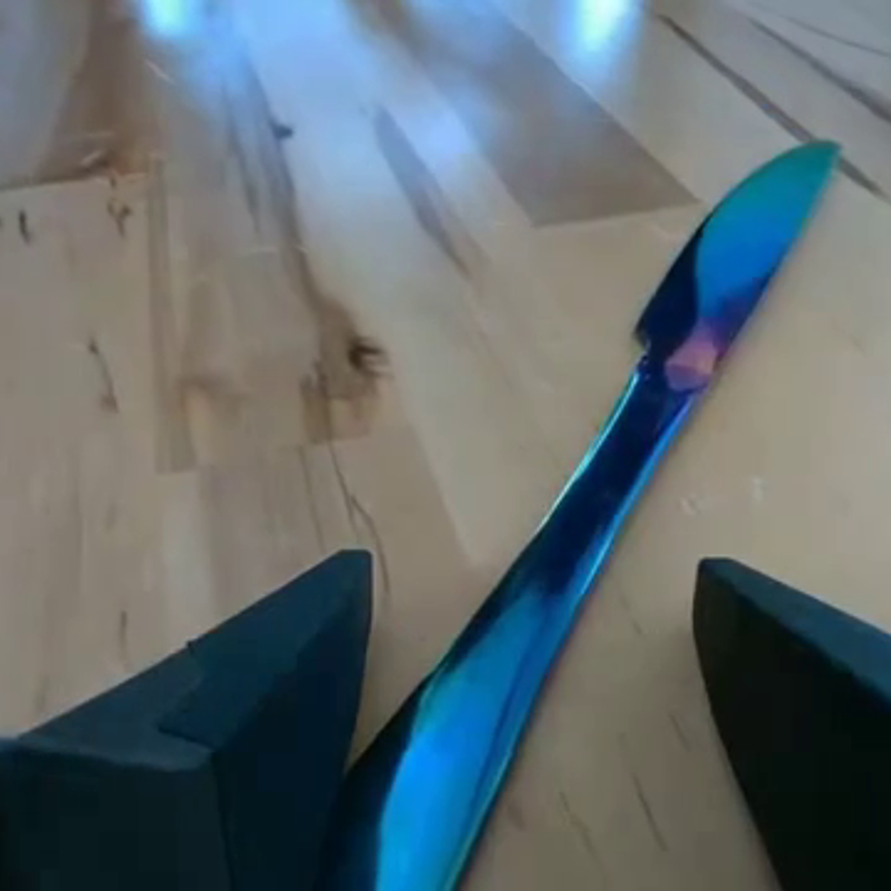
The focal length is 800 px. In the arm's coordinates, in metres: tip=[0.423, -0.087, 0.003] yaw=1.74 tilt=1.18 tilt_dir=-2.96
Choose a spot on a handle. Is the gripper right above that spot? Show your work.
Handle: at (481, 694)
Spot straight below the gripper: (536, 612)
Error right in the picture ≈ -0.008 m
Error up in the picture ≈ -0.013 m
Picture right, in the arm's axes = (cos(yaw), sin(yaw)) = (cos(1.74), sin(1.74)) = (-0.168, 0.986)
Picture up, in the arm's axes = (-sin(yaw), cos(yaw)) = (-0.986, -0.168)
Move = error right × picture right + error up × picture up = -0.008 × (-0.168, 0.986) + (-0.013) × (-0.986, -0.168) = (0.014, -0.006) m
Goal = tip + move = (0.423, -0.087) + (0.014, -0.006) = (0.437, -0.093) m
Length of the move = √(0.014² + (-0.006)²) = 0.015 m
Lined up (within 0.02 m)? 0.015 < 0.02, so yes
